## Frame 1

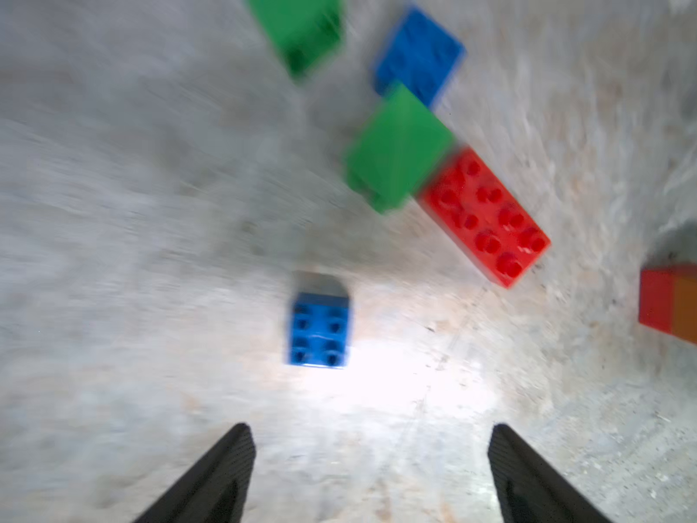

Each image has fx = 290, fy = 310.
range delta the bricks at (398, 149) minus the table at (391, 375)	-4.5 cm
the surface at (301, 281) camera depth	16.5 cm
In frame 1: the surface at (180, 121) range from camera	15.5 cm
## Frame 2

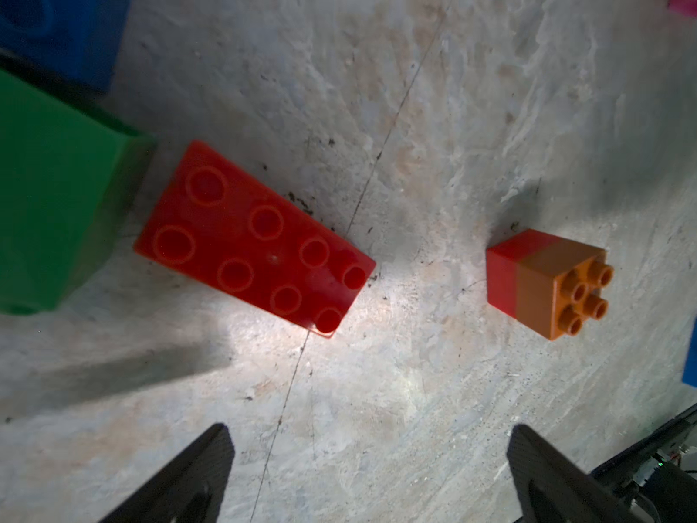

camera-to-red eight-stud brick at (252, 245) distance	9.0 cm
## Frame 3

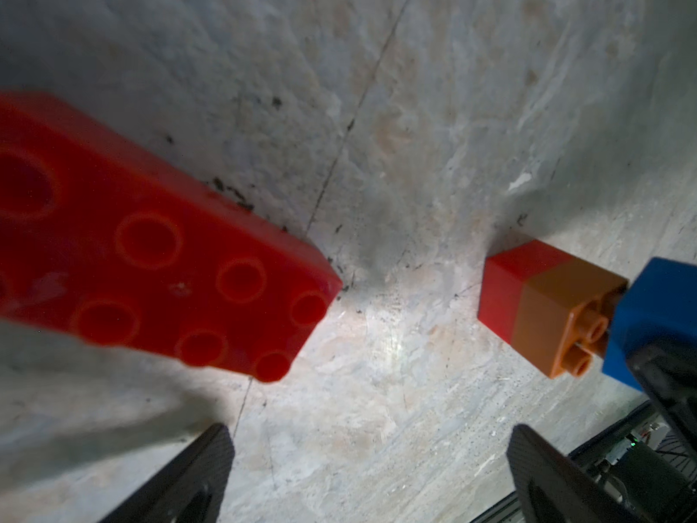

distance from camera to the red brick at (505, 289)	11.6 cm
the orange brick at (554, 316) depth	10.0 cm
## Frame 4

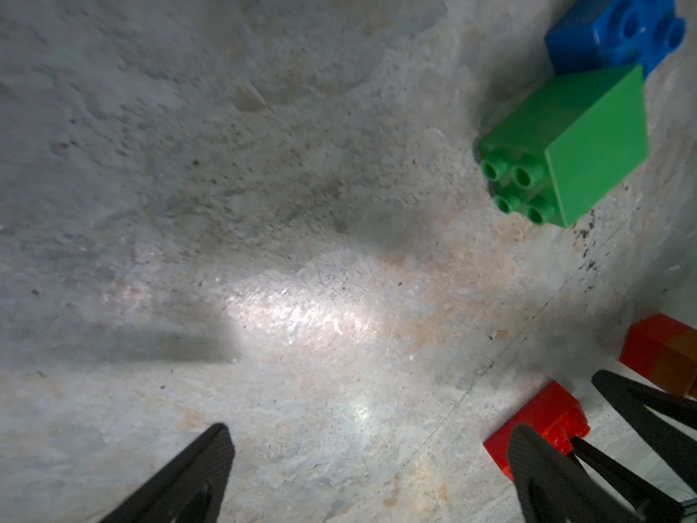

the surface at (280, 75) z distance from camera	8.8 cm
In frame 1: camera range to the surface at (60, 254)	16.5 cm
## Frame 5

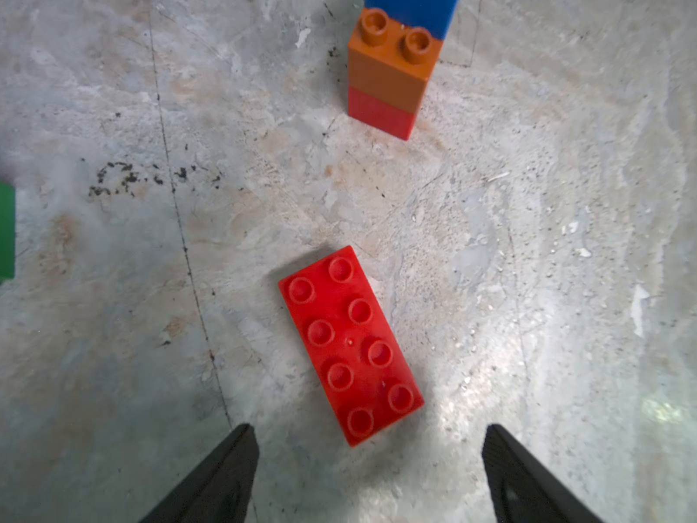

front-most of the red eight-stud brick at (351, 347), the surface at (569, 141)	the red eight-stud brick at (351, 347)
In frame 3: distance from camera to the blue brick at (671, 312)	8.5 cm
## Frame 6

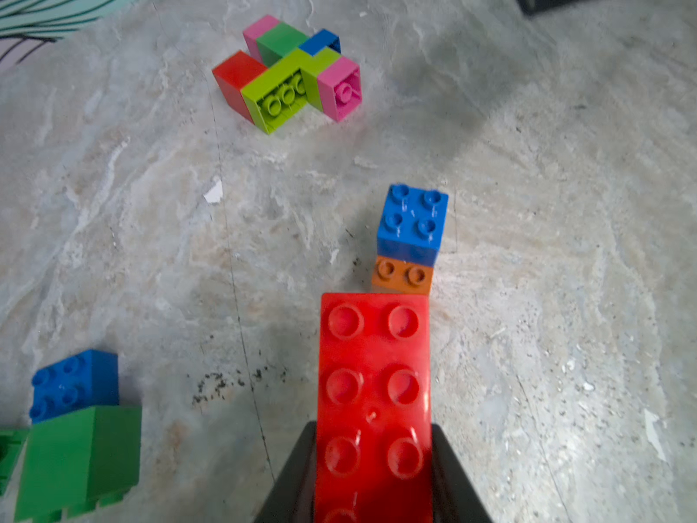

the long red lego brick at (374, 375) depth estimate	8.2 cm
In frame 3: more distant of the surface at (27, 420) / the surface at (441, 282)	the surface at (441, 282)
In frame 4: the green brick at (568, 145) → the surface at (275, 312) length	11.3 cm
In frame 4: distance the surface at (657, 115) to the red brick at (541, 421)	17.1 cm
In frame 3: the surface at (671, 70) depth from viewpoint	11.9 cm
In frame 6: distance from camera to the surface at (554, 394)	15.5 cm
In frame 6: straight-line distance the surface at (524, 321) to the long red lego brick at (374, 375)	13.6 cm
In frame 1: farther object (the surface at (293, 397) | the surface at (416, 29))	the surface at (293, 397)
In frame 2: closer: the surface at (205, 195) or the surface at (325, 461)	the surface at (205, 195)
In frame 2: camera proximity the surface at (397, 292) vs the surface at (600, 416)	the surface at (397, 292)
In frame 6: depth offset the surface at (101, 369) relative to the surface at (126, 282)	-3.6 cm
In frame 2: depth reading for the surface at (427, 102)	11.2 cm
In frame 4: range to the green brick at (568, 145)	8.7 cm
